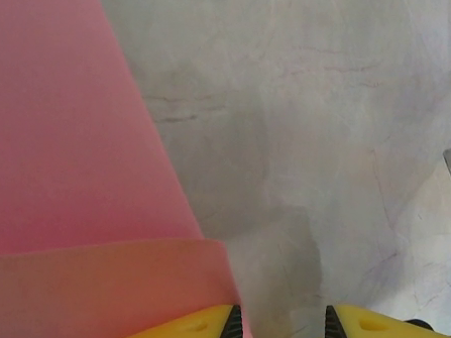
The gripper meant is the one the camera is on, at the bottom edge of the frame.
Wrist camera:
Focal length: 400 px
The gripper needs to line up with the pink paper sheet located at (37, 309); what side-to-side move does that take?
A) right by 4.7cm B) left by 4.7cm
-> B
